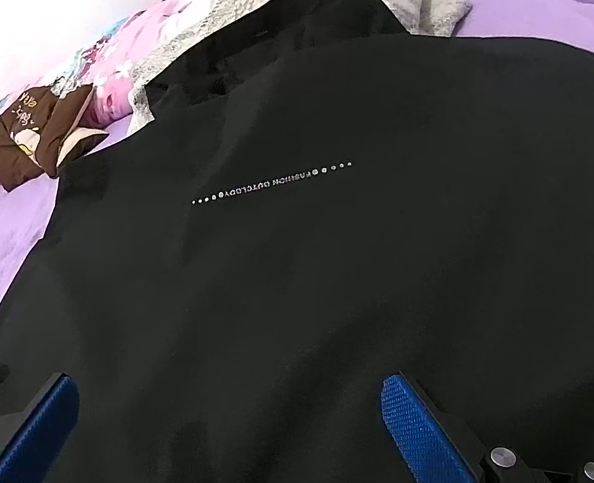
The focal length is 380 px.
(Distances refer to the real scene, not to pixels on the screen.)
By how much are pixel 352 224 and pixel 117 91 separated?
0.739 meters

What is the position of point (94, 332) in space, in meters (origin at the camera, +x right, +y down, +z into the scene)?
(-0.129, 0.058, 0.217)

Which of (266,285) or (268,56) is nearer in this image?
(266,285)

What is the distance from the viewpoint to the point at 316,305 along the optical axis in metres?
0.176

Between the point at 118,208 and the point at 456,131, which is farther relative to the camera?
the point at 118,208

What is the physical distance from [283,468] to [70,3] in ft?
4.550

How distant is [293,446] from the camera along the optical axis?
14.9 centimetres

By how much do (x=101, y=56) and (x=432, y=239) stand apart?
920 millimetres

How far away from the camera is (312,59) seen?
0.271 metres

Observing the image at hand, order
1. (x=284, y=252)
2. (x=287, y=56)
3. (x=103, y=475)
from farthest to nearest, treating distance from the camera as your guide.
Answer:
(x=287, y=56), (x=284, y=252), (x=103, y=475)

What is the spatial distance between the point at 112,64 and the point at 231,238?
28.59 inches

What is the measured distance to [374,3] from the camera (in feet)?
0.837

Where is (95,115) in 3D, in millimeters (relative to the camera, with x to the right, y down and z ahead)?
(-442, -298, 753)

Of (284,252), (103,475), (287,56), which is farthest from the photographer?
(287,56)

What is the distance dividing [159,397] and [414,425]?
125mm

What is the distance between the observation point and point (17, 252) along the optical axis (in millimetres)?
518

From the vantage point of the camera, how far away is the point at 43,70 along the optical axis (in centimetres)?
109.2

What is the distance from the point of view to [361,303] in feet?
0.547

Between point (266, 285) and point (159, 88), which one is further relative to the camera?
point (159, 88)

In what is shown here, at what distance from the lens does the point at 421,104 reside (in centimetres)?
23.8

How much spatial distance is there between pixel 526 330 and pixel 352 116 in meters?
0.173

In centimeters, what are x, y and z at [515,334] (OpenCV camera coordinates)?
(9.7, 3.7, 14.5)

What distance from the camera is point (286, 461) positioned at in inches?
5.74
